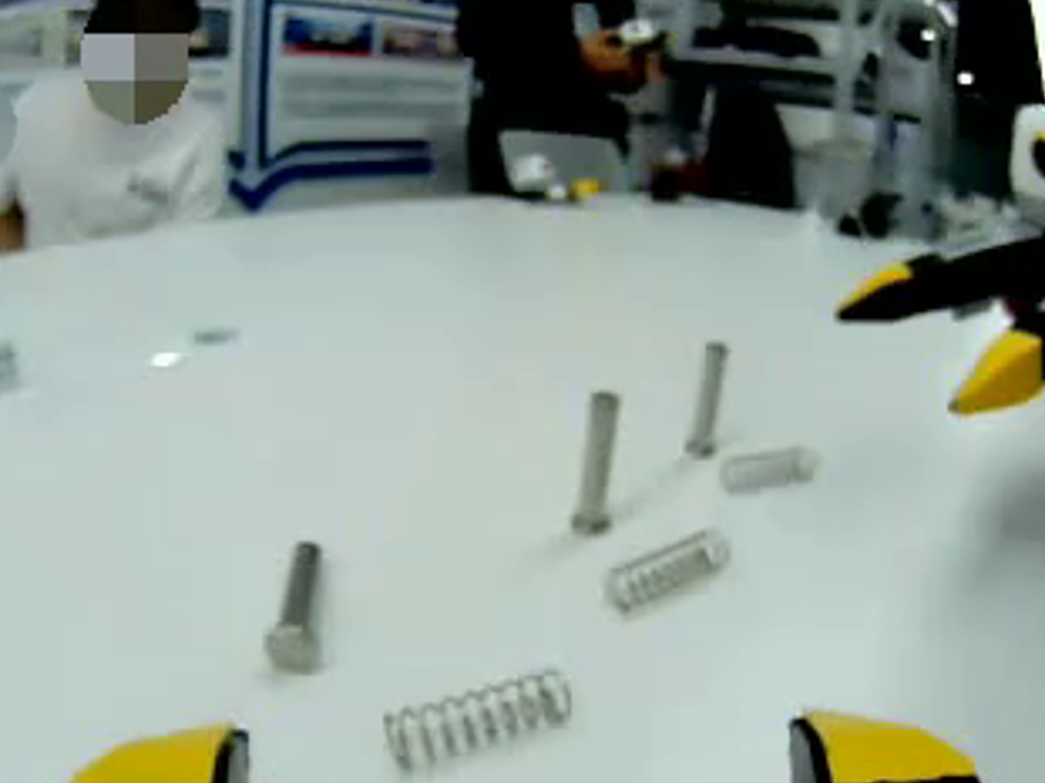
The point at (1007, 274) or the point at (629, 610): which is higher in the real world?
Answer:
point at (1007, 274)
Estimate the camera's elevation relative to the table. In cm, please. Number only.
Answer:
15.7
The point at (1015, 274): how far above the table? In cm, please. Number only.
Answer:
11.8
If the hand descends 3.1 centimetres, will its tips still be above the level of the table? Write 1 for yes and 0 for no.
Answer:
1.
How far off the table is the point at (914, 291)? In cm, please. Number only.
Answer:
9.8
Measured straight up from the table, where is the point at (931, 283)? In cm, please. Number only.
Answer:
10.4
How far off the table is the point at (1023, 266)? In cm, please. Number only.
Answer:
12.4
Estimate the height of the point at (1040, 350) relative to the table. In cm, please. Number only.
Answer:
9.8
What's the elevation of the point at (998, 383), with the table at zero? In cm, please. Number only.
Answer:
8.3
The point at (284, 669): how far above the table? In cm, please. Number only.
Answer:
0.0
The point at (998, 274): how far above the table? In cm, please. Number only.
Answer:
11.6
